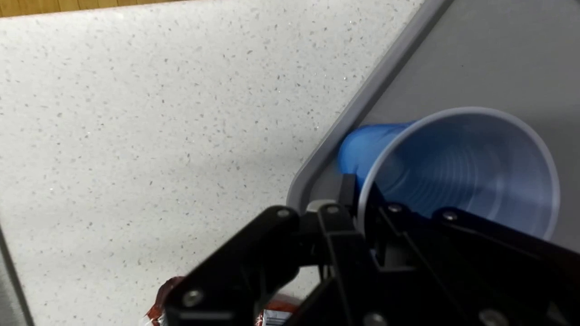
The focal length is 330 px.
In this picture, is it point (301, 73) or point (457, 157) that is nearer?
point (457, 157)

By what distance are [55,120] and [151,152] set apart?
0.251 feet

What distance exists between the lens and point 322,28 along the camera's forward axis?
25.8cm

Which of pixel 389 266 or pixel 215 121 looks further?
pixel 215 121

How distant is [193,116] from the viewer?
0.266m

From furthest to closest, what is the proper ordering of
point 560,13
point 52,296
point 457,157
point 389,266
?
point 52,296 > point 560,13 > point 457,157 > point 389,266

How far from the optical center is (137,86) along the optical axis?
260 millimetres

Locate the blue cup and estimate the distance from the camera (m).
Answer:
(457,168), 0.197 m

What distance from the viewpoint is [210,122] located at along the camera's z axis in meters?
0.268

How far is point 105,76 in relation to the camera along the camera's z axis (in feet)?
0.843

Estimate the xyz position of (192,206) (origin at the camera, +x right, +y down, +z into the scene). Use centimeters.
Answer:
(-8.4, 3.7, 28.1)

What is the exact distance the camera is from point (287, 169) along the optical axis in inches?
10.95

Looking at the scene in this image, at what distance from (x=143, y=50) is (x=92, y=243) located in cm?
16.9

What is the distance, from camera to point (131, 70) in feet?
0.843

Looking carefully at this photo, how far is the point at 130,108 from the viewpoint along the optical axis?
0.863 ft

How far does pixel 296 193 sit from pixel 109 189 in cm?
15.5

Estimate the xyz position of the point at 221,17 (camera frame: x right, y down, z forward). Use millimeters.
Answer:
(-54, -111, 253)

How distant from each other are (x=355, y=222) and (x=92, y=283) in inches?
10.90

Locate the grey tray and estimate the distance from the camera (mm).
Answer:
[508,58], 264 mm
